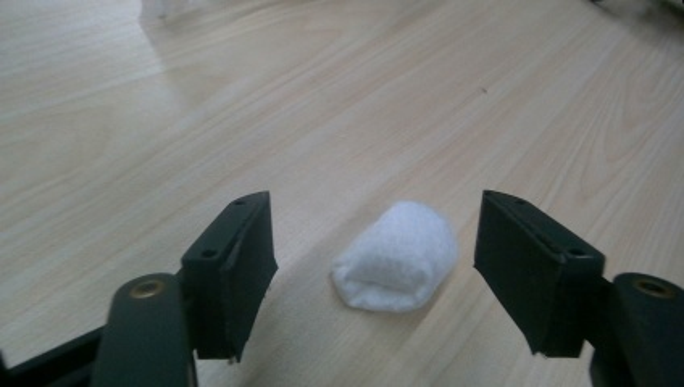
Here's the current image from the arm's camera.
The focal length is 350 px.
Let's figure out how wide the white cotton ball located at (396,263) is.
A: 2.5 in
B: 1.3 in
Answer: B: 1.3 in
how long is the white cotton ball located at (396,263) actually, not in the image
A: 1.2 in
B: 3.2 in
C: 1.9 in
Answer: C: 1.9 in
